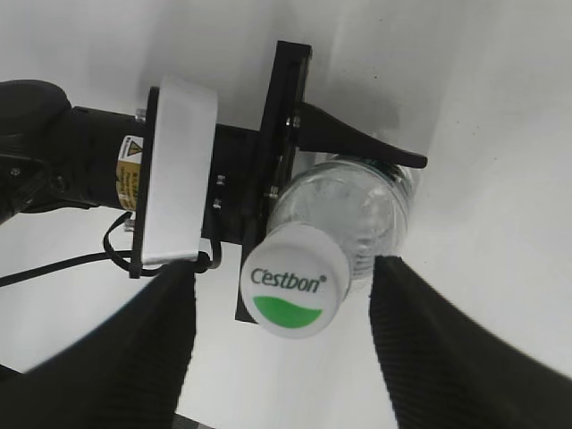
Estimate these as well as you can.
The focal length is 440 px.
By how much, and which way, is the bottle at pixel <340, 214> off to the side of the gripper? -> 23 millimetres to the right
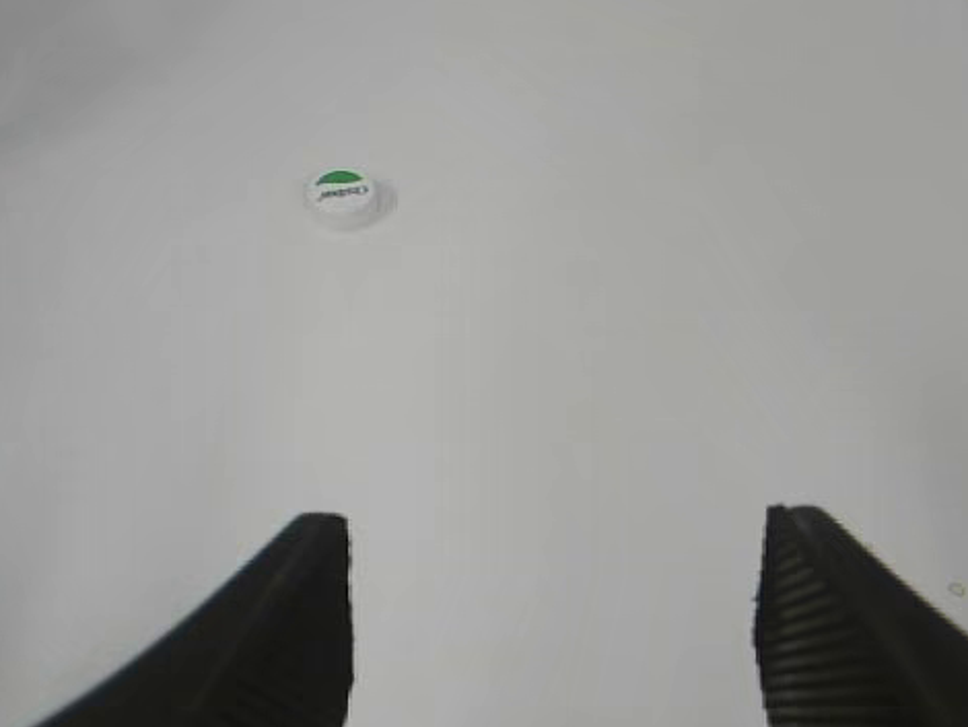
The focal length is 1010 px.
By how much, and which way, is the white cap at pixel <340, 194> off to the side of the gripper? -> 100 millimetres to the left
